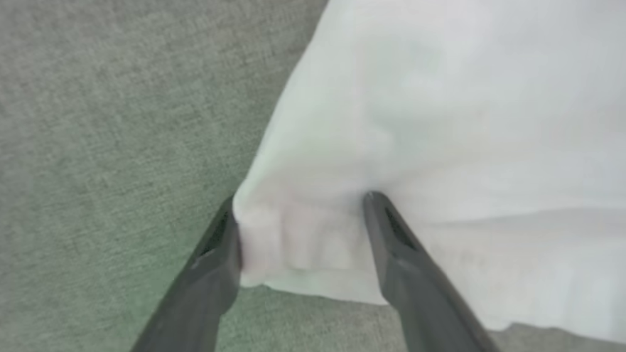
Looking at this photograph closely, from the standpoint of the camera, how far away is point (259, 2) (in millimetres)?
79

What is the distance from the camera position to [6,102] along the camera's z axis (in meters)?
0.086

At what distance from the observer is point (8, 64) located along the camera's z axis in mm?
83

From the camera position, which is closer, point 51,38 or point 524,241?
point 51,38

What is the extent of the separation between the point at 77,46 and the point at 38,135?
0.084 feet

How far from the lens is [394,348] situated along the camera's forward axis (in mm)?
108

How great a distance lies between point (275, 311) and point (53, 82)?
8.5cm

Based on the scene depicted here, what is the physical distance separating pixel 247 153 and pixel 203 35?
3.0cm

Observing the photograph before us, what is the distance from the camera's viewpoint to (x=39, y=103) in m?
0.085

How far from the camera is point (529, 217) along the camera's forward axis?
0.338 feet

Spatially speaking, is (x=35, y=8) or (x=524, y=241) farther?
(x=524, y=241)

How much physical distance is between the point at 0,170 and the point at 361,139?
9.7cm

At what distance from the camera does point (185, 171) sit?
3.50 inches

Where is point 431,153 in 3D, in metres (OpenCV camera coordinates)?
(0.033, -0.006, 0.098)

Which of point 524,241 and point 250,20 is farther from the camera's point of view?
point 524,241

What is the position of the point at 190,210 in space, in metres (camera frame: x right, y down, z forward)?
(-0.032, 0.009, 0.092)

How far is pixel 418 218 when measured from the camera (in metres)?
0.107

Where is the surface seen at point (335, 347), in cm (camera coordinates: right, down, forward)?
(0.7, 5.1, 10.7)

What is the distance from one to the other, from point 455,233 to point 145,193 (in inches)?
3.53

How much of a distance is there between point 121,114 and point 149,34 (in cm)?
2.1

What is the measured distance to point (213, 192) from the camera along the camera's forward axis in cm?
9.0
